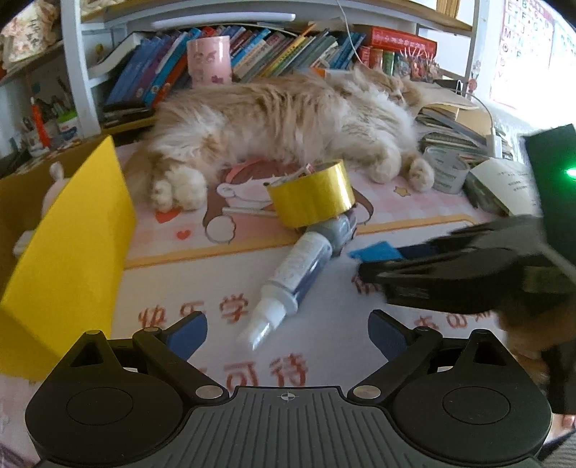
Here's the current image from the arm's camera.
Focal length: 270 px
The longest measurement of the yellow tape roll located at (316, 197) is around 75 millimetres.
The depth of the yellow tape roll located at (316, 197) is 234 millimetres.
In reality, the yellow tape roll located at (316, 197) is 43 millimetres wide.
Seen from the camera, of the fluffy cat located at (302, 119) and the yellow box located at (90, 226) the further one is the fluffy cat.
